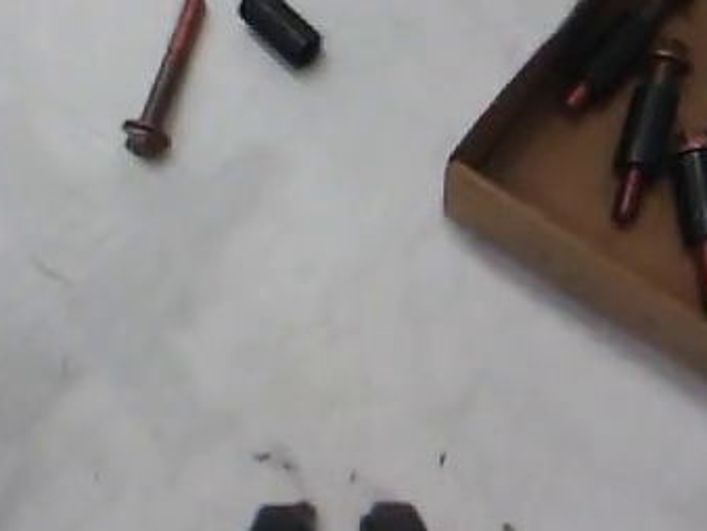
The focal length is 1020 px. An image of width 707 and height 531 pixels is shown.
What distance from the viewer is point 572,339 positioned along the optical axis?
1.260ft

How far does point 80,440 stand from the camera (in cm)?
39.0

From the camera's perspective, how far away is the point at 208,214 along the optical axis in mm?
407

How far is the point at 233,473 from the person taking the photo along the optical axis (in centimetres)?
38.2

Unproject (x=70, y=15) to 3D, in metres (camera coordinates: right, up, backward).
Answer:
(-0.119, 0.104, -0.432)

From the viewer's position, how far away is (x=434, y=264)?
395mm

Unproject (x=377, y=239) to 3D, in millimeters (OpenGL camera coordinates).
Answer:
(9, 10, -399)

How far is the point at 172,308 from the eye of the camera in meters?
0.399

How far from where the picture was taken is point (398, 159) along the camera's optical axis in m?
0.406

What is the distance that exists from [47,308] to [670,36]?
0.876 feet

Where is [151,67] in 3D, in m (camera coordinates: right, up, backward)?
(-0.083, 0.081, -0.424)

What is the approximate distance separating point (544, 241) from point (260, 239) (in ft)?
0.380

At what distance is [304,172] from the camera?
0.408m

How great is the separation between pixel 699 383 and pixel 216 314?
184 mm

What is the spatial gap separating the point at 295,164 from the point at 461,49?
0.081 metres

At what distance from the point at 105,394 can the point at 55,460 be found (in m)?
0.032

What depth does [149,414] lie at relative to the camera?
0.390 meters

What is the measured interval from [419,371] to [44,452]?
0.147m
